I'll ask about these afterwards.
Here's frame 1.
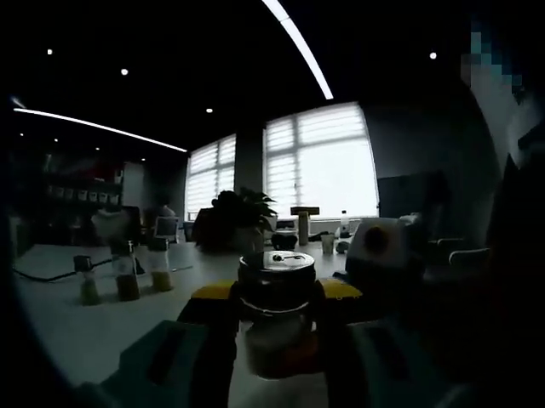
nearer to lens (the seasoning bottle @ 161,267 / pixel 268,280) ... pixel 268,280
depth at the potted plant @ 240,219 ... 1.02m
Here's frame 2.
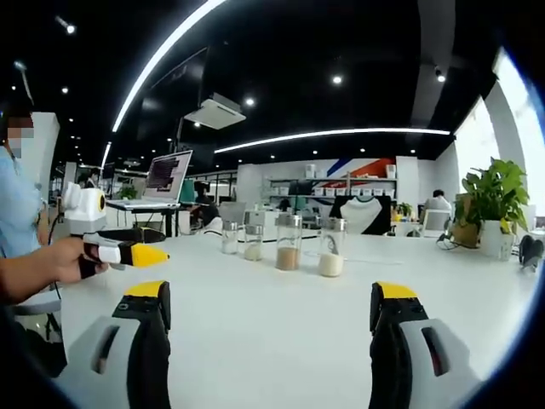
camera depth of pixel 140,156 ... 4.81m
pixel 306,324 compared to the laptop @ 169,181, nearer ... pixel 306,324
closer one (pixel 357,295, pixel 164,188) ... pixel 357,295
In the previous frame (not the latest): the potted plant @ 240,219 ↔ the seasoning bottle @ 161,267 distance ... 0.71m
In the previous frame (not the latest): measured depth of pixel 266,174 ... 2.94m
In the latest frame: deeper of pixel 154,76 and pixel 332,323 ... pixel 154,76
